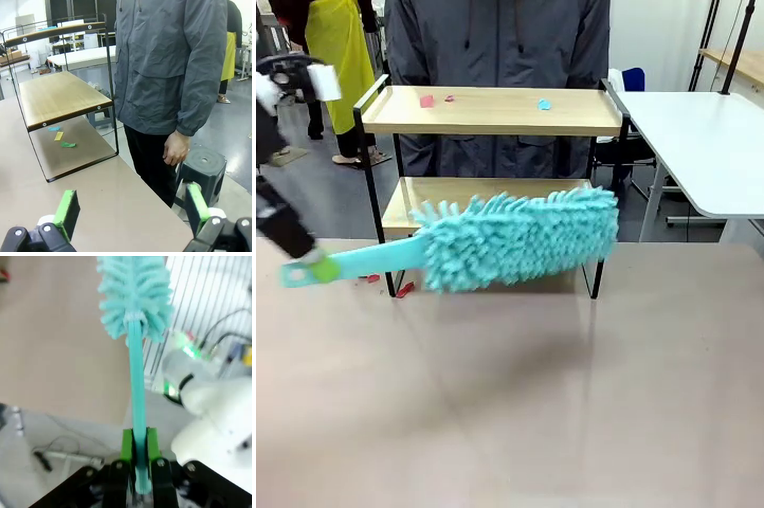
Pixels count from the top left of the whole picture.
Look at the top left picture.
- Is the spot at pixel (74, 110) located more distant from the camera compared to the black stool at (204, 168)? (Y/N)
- N
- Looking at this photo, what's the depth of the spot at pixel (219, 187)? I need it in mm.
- In this image, the depth of the spot at pixel (219, 187) is roughly 1206 millimetres.
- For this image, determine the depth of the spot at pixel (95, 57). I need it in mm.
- Looking through the camera, the spot at pixel (95, 57) is about 1780 millimetres away.
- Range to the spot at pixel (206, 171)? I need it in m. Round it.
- The spot at pixel (206, 171) appears at a camera distance of 1.06 metres.
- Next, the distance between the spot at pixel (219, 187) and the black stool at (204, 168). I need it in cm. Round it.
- Straight-line distance, the spot at pixel (219, 187) to the black stool at (204, 168): 27 centimetres.
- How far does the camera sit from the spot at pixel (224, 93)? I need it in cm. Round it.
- In this image, the depth of the spot at pixel (224, 93) is roughly 280 centimetres.
